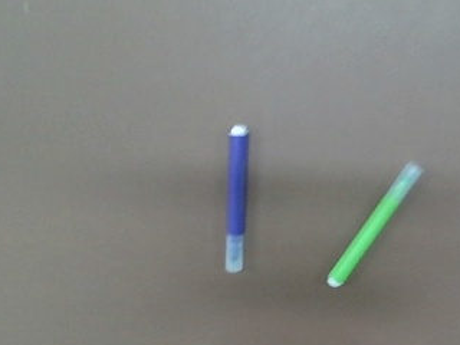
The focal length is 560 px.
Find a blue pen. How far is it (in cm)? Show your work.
Location: (237, 170)
Opposite edges: (233, 272), (239, 126)
Apparent size = √((239 − 233)² + (272 − 126)²) = 146 px
Actual size ≈ 13.6 cm
Distance = focal length × actual size / apparent size = 560 × 13.6 / 146 = 52.2 cm
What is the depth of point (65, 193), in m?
0.512
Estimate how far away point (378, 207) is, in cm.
49.4
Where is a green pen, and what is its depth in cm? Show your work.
Location: (381, 214)
Opposite edges: (330, 286), (416, 165)
Apparent size = √((416 − 330)² + (286 − 165)²) = 148 px
Actual size ≈ 13.2 cm
Distance = focal length × actual size / apparent size = 560 × 13.2 / 148 = 49.9 cm
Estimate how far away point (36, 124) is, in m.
0.493
